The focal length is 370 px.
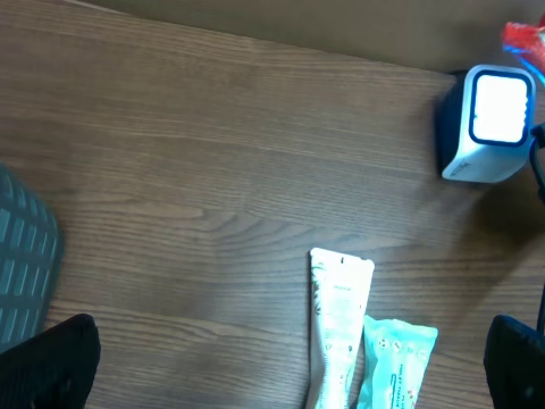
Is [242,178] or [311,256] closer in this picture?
[311,256]

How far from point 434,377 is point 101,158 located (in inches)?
18.13

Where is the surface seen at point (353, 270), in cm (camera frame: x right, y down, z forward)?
(9.3, 7.6, 42.0)

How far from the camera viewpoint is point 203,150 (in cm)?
46.1

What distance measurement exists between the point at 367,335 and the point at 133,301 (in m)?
0.254

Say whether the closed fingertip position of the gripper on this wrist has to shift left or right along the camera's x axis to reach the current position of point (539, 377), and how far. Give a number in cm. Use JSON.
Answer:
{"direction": "right", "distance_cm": 5.1}

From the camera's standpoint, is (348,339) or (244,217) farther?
(244,217)

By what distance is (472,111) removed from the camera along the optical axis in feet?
1.368

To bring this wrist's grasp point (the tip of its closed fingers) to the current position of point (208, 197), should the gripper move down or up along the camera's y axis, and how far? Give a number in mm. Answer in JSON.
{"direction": "up", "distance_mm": 43}

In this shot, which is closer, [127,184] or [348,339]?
[348,339]

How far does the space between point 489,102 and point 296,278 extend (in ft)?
0.996

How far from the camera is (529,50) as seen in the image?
13.27 inches

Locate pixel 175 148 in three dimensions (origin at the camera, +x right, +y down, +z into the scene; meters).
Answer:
(-0.119, -0.069, 0.460)

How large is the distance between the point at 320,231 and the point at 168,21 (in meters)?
0.357

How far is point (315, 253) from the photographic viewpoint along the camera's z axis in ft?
1.394

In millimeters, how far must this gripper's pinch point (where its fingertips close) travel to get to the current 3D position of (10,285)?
302

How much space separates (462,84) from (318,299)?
30.1cm

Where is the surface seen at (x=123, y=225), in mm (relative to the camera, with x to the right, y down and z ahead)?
(-170, 24, 427)

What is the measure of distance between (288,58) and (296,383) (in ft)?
1.348

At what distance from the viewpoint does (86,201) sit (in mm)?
433

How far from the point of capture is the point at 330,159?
469 mm

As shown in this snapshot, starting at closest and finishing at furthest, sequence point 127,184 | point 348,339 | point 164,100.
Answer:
point 348,339, point 127,184, point 164,100

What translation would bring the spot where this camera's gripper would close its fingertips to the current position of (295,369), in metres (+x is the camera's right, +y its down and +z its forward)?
(0.022, 0.143, 0.298)

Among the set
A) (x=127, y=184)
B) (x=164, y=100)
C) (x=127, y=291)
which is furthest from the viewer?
(x=164, y=100)

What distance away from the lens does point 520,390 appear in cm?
7.7

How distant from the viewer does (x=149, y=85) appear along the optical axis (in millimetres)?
483

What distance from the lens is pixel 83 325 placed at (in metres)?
0.088
